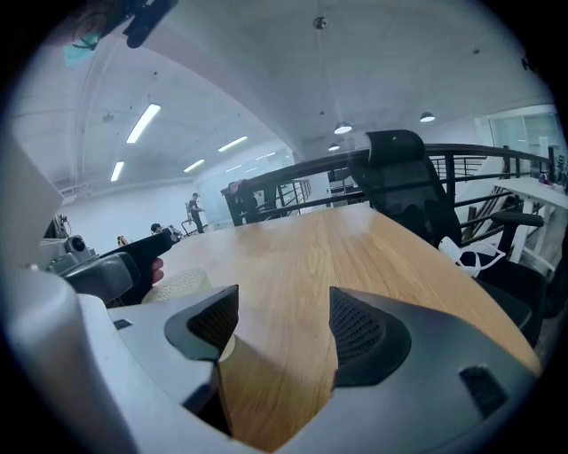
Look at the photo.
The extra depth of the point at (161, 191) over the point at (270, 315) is 4.06 m.
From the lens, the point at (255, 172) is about 5.06 m away.
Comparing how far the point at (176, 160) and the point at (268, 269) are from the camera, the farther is the point at (176, 160).
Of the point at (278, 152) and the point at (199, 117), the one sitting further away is the point at (278, 152).
